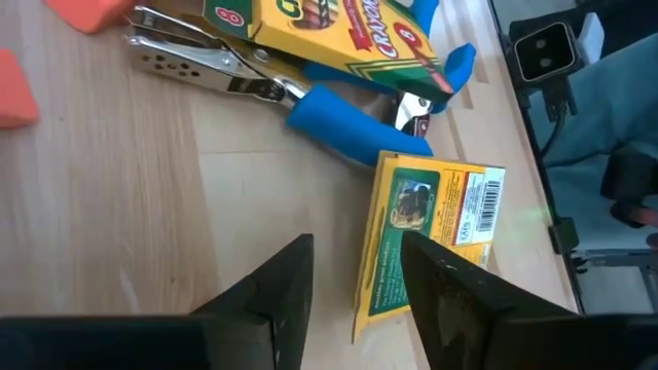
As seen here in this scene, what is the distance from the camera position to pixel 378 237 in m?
0.14

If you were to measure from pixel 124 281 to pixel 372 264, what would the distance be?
0.288 ft

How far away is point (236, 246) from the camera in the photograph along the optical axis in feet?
0.40

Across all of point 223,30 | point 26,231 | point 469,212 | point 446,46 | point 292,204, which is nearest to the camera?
point 26,231

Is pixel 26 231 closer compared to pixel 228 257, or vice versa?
pixel 26 231

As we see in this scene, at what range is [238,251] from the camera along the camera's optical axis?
0.12m

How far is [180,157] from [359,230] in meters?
0.09

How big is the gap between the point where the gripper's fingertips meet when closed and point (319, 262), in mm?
39

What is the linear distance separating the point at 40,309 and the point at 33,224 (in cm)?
2.3

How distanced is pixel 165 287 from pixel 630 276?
3.02m

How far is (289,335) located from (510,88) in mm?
346

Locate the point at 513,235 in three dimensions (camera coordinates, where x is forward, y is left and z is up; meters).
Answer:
(0.260, -0.143, -0.038)

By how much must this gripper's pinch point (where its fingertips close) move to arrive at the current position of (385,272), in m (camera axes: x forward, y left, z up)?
(0.033, -0.013, -0.017)

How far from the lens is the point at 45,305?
8.7cm

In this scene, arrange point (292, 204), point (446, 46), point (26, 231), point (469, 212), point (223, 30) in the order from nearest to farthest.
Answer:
point (26, 231) < point (223, 30) < point (292, 204) < point (469, 212) < point (446, 46)

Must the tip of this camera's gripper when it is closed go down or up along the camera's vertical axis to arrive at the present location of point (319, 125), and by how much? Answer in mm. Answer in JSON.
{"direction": "up", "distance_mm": 44}

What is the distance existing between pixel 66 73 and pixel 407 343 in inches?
6.90

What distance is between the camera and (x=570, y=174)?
2.220 feet

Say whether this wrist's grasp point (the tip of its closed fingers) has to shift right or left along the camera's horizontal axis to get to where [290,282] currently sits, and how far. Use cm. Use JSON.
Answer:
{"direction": "left", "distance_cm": 1.9}

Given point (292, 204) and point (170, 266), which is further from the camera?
point (292, 204)

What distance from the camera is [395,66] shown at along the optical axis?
0.480 feet

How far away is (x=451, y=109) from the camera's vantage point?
24.7cm

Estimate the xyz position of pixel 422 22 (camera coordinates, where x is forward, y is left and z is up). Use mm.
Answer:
(206, -57, 103)

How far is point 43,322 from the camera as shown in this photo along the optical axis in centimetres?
3.4

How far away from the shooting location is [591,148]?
67.2cm

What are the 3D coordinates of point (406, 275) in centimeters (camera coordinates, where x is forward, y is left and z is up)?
(10.0, -2.3, -2.7)

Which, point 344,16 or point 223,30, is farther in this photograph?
point 344,16
